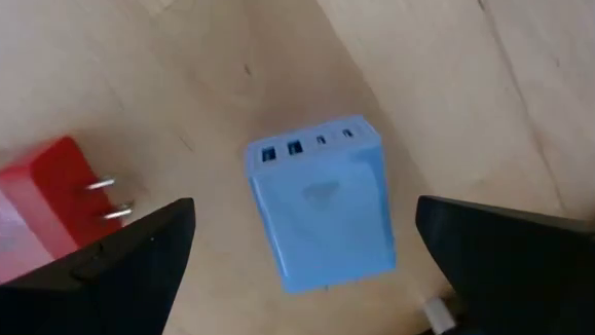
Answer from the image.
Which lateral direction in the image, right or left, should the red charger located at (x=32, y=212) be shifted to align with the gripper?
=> right
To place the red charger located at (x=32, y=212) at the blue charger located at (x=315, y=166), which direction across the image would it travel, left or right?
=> right
